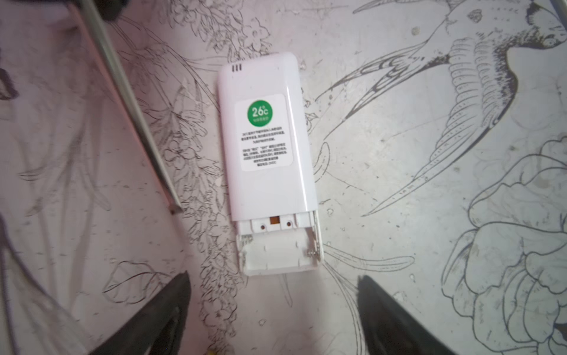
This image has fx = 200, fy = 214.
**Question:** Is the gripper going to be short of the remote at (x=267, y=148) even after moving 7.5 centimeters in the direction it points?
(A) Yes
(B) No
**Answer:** (B)

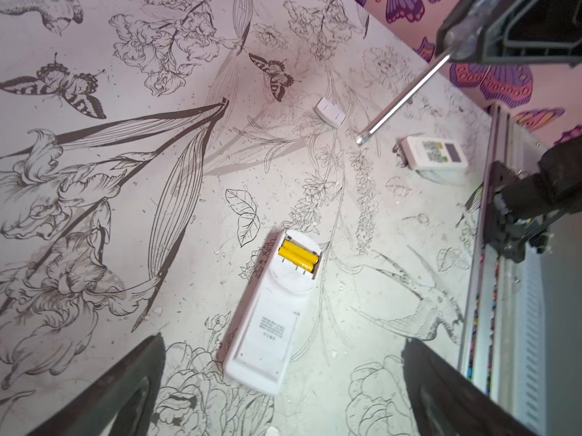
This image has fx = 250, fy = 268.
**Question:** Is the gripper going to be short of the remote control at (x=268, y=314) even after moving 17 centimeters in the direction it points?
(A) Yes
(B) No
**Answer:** (B)

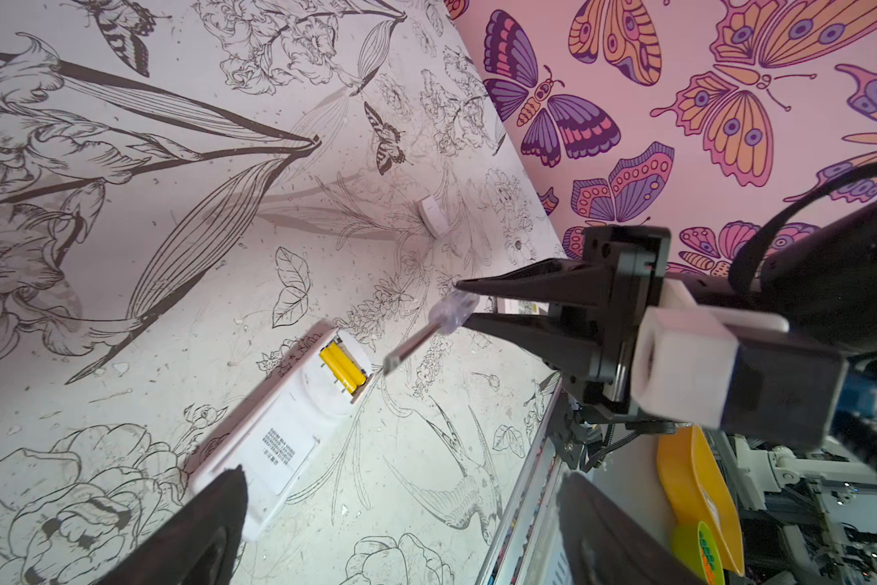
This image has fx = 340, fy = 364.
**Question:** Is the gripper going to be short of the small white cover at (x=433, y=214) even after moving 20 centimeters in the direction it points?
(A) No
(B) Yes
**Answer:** (B)

